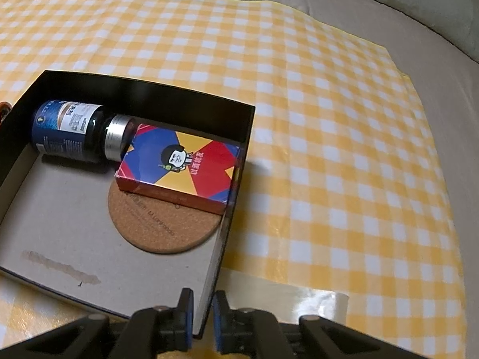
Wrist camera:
What would you say the width of the round cork coaster is?
a: 1.5 inches b: 3.1 inches
Answer: a
Actual length of the round cork coaster, please.
a: 1.7 inches b: 3.0 inches
Answer: b
